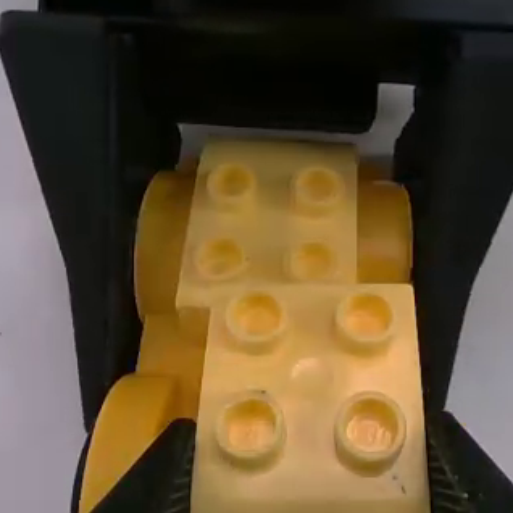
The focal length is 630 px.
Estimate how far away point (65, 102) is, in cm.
10.6
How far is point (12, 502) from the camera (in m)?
0.127
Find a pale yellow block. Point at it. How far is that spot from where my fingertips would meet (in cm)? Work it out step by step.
Where the fingertips would meet: at (315, 450), depth ≈ 9.5 cm
Pale yellow block: at (310, 510), depth ≈ 8.0 cm
Forward = object depth − fingertip depth = 8.0 − 9.5 = -1.5 cm
Right of the fingertips ≈ -0.1 cm
Down from the fingertips ≈ 0.2 cm
Straight-line distance = √(forward² + right² + down²) = √((-1.5)² + (-0.1)² + 0.2²) = 1.5 cm
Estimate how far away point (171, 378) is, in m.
0.107
